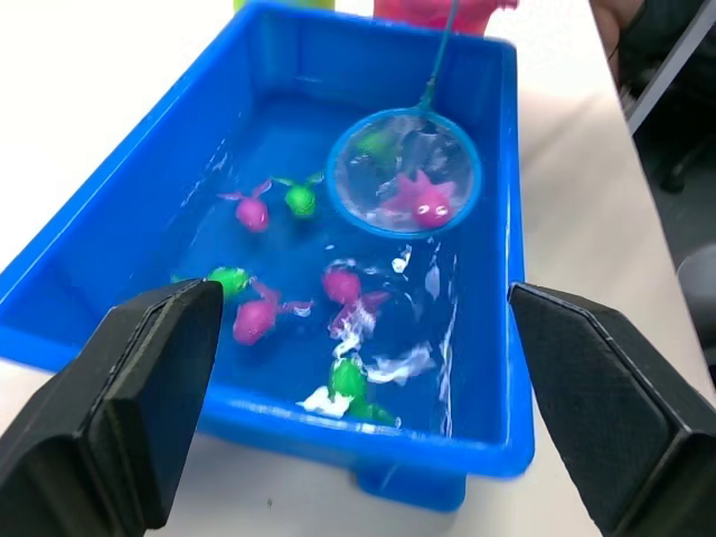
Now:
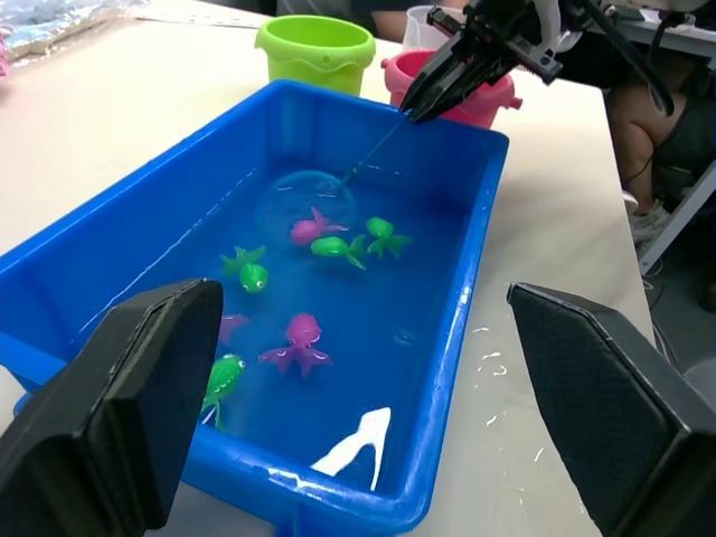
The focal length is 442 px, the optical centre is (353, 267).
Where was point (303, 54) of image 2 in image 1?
out of view
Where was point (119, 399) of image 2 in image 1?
on the gripper
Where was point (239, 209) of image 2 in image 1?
[236, 157]
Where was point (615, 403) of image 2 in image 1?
on the gripper
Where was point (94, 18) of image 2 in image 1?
out of view
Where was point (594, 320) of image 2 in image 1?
on the gripper
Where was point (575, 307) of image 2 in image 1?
on the gripper
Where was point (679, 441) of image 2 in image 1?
on the gripper
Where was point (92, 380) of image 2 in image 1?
on the gripper
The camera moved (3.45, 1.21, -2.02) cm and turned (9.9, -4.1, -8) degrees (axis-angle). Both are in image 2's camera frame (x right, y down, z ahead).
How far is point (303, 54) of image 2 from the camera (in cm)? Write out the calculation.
Match in image 1: out of view, so can't triangulate
Depth ≈ 38.4 cm
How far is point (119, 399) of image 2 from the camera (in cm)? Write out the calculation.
Match in image 1: it moves with the camera, so can't triangulate
Depth ≈ 5.7 cm
